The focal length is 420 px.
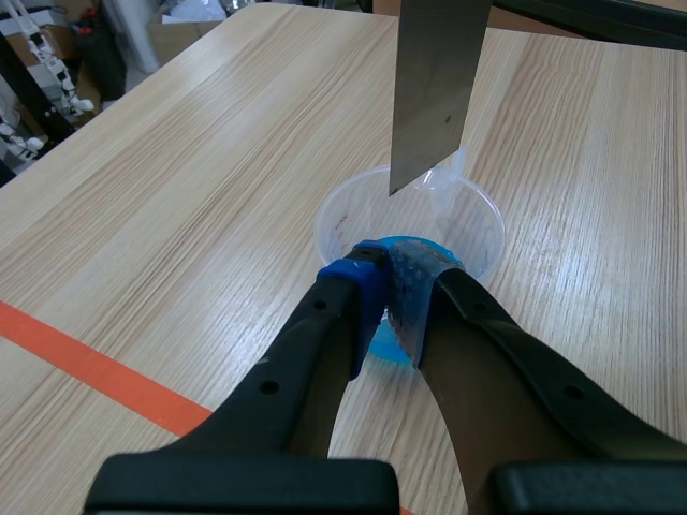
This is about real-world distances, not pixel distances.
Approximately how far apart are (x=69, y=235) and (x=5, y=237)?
56mm

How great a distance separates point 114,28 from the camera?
2.069 meters

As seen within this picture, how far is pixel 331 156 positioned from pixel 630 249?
251mm

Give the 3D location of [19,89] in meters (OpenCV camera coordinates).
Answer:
(-1.203, -0.646, 1.536)

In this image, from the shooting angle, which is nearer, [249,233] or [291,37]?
[249,233]

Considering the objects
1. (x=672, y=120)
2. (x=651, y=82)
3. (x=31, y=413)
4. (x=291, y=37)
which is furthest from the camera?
(x=291, y=37)

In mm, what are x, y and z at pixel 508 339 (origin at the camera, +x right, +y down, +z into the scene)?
(31, 14, 80)

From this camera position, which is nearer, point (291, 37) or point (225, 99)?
point (225, 99)

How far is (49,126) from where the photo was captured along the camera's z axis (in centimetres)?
165.3

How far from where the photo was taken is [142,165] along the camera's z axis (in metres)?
0.396

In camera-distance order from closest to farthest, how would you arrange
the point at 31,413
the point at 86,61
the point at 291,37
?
1. the point at 31,413
2. the point at 291,37
3. the point at 86,61

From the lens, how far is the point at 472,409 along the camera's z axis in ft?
0.291

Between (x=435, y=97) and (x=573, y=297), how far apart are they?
192 mm

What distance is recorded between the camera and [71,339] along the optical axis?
281 millimetres

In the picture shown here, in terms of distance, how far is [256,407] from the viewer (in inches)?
2.57

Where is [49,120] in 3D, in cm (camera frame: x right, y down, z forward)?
(-117.0, -56.9, 164.3)

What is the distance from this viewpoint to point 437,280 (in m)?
0.103

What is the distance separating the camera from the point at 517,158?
0.368 metres

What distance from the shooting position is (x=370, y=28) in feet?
1.796

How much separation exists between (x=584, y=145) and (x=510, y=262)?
0.160m

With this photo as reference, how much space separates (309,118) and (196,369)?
27.6 centimetres

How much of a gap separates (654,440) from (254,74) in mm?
523

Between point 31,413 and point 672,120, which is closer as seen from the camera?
point 31,413
